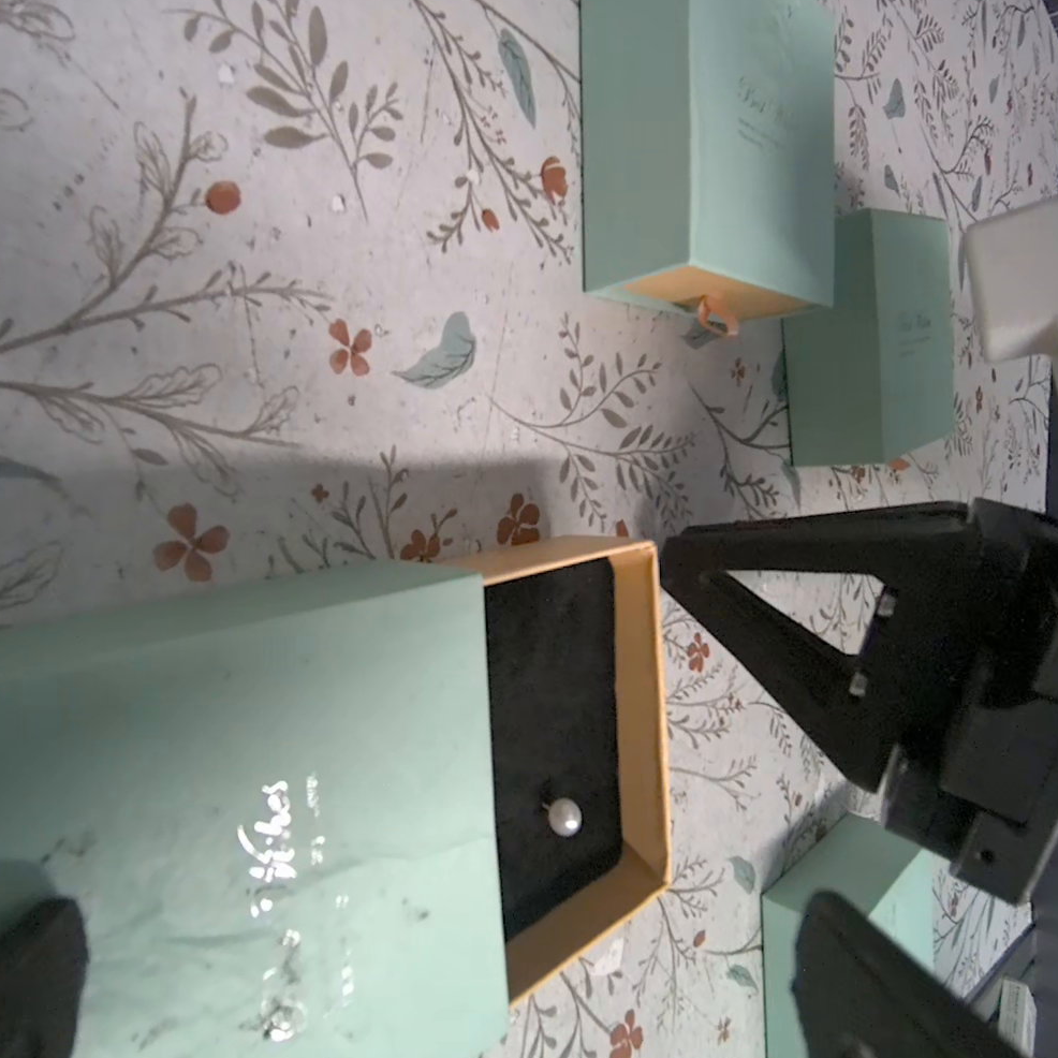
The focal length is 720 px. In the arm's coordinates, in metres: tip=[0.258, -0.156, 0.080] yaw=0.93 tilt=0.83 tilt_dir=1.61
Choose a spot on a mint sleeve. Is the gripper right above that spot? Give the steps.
Mint sleeve: pixel (207, 775)
Going straight down, the gripper lands at: (333, 871)
Error right in the picture ≈ -0.020 m
Error up in the picture ≈ 0.017 m
Picture right, in the arm's axes = (cos(yaw), sin(yaw)) = (cos(0.93), sin(0.93)) = (0.598, 0.802)
Picture up, in the arm's axes = (-sin(yaw), cos(yaw)) = (-0.802, 0.598)
Move = error right * picture right + error up * picture up = -0.020 * (0.598, 0.802) + 0.017 * (-0.802, 0.598) = (-0.026, -0.006) m
Goal = tip + move = (0.258, -0.156) + (-0.026, -0.006) = (0.232, -0.162) m
Distance to move = sqrt((-0.026)^2 + (-0.006)^2) = 0.027 m
Lined up (within 0.02 m)? 0.027 >= 0.02, so no
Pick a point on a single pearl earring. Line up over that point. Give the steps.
Single pearl earring: pixel (567, 818)
Going straight down, the gripper lands at: (333, 871)
Error right in the picture ≈ 0.074 m
Error up in the picture ≈ -0.014 m, after correcting for the viewing angle (in raw pixels, the point is above the landing spot)
Picture right, in the arm's axes = (cos(yaw), sin(yaw)) = (cos(0.93), sin(0.93)) = (0.598, 0.802)
Picture up, in the arm's axes = (-sin(yaw), cos(yaw)) = (-0.802, 0.598)
Move = error right * picture right + error up * picture up = 0.074 * (0.598, 0.802) + (-0.014) * (-0.802, 0.598) = (0.055, 0.051) m
Goal = tip + move = (0.258, -0.156) + (0.055, 0.051) = (0.313, -0.105) m
Distance to move = sqrt(0.055^2 + 0.051^2) = 0.075 m
Lined up before moving (within 0.02 m)? 0.075 >= 0.02, so no
